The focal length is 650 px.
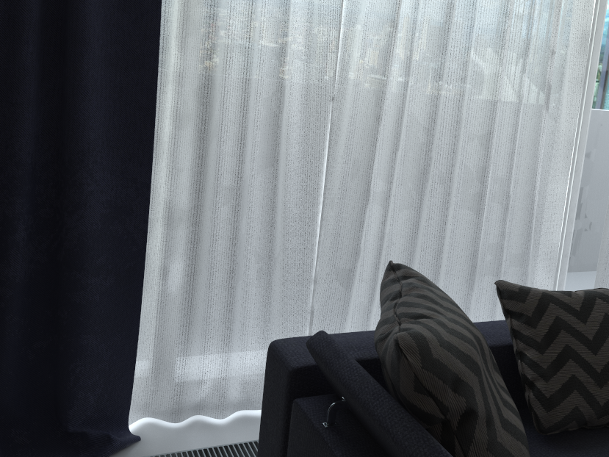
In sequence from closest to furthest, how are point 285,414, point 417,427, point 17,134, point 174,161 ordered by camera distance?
point 417,427, point 285,414, point 17,134, point 174,161

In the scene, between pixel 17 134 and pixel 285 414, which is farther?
pixel 17 134

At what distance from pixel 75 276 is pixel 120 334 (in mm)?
251

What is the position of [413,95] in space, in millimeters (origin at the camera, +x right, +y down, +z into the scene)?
(400, -483, 2325)

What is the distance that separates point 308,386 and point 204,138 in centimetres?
82

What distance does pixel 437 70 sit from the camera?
2260mm

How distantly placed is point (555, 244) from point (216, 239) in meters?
1.44

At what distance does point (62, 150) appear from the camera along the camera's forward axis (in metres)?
1.85

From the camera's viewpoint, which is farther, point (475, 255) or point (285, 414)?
point (475, 255)

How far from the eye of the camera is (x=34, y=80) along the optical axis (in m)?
1.76

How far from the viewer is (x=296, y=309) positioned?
7.65ft

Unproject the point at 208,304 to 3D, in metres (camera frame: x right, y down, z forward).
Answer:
(-0.32, 0.25, 2.23)

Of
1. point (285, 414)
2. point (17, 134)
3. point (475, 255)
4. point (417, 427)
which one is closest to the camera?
point (417, 427)

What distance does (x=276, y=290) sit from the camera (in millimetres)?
2267

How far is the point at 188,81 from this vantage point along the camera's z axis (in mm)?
1993

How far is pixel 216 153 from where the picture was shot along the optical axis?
210cm

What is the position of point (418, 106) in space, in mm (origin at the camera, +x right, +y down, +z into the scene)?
(415, -444, 2322)

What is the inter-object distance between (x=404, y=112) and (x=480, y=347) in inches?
41.9

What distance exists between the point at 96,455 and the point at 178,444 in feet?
0.82

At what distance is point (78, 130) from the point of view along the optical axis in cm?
181

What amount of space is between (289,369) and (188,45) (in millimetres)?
1021

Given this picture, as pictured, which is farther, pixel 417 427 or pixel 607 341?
pixel 607 341

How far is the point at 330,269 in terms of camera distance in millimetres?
2359
